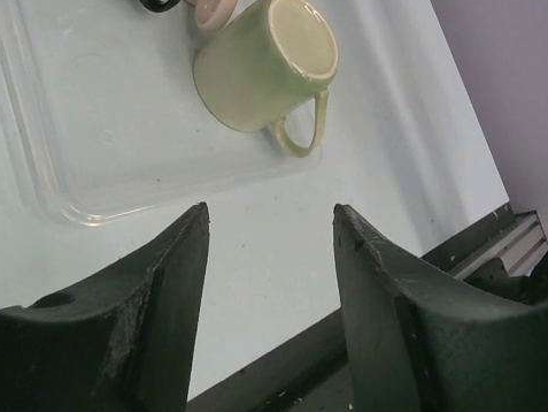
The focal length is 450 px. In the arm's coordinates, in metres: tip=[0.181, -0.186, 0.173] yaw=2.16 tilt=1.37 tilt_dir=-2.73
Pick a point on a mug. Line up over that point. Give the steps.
Mug: at (272, 62)
Where the gripper would land: (93, 280)
Error right in the image ≈ 0.075 m
Error up in the image ≈ 0.147 m
Image right, in the arm's axes = (cos(yaw), sin(yaw)) = (cos(2.16), sin(2.16)) = (-0.556, 0.831)
Image up, in the arm's axes = (-sin(yaw), cos(yaw)) = (-0.831, -0.556)
Move = error right * image right + error up * image up = 0.075 * (-0.556, 0.831) + 0.147 * (-0.831, -0.556) = (-0.164, -0.019) m
Target = tip + move = (0.181, -0.186) + (-0.164, -0.019) = (0.017, -0.205) m
Distance to move = sqrt((-0.164)^2 + (-0.019)^2) = 0.165 m
Lined up to begin with (within 0.02 m)? 0.165 >= 0.02, so no
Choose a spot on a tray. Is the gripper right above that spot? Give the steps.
Tray: at (122, 139)
Where the gripper would land: (93, 280)
Error right in the image ≈ 0.005 m
Error up in the image ≈ 0.095 m
Image right, in the arm's axes = (cos(yaw), sin(yaw)) = (cos(2.16), sin(2.16)) = (-0.556, 0.831)
Image up, in the arm's axes = (-sin(yaw), cos(yaw)) = (-0.831, -0.556)
Move = error right * image right + error up * image up = 0.005 * (-0.556, 0.831) + 0.095 * (-0.831, -0.556) = (-0.082, -0.049) m
Target = tip + move = (0.181, -0.186) + (-0.082, -0.049) = (0.099, -0.235) m
Distance to move = sqrt((-0.082)^2 + (-0.049)^2) = 0.096 m
Lined up (within 0.02 m)? 0.096 >= 0.02, so no
